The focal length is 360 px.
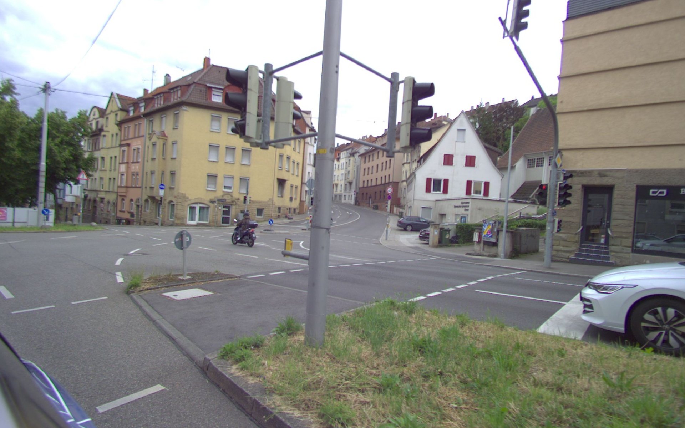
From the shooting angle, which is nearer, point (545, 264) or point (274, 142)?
point (545, 264)

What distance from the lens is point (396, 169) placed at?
219 feet

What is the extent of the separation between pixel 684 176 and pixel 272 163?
3575 cm

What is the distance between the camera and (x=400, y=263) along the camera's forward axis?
11.7 metres

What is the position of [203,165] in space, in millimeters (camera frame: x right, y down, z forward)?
(-14671, -5015, 38999)

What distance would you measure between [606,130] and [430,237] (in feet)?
41.1

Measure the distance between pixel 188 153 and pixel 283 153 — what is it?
426 inches

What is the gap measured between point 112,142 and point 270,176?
28032 millimetres

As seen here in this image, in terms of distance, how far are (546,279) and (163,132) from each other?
138ft

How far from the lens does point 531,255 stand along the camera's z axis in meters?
16.8

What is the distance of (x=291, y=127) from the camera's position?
13.6 ft

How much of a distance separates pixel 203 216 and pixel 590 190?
35.7 meters

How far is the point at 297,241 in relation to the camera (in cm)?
2025

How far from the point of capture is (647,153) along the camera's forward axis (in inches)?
521

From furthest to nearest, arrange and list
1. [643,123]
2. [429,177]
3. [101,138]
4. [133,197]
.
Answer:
[101,138], [133,197], [429,177], [643,123]

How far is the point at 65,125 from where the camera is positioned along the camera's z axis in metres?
30.6

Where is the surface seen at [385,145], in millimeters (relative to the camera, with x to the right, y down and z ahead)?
(594, -798, 4335)

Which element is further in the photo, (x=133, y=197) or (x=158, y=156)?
(x=133, y=197)

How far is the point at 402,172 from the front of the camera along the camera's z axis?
2631 inches

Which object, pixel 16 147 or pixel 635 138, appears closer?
pixel 635 138

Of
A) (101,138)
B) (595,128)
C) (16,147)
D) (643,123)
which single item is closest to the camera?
(643,123)

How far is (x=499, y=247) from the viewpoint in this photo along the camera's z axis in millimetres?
16839

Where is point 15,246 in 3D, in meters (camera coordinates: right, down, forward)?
(-11.12, 1.13, 12.29)
